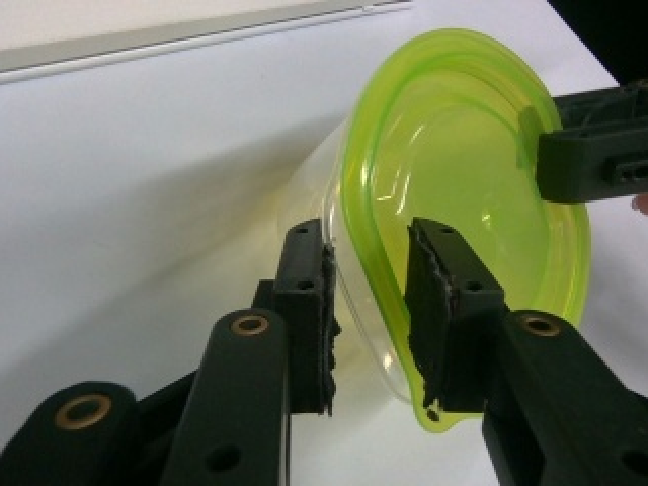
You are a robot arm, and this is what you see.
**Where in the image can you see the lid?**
x=464, y=173

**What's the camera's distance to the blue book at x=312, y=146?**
I can't find the blue book in this picture.

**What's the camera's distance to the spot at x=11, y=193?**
The range from the camera to the spot at x=11, y=193 is 13.3cm.

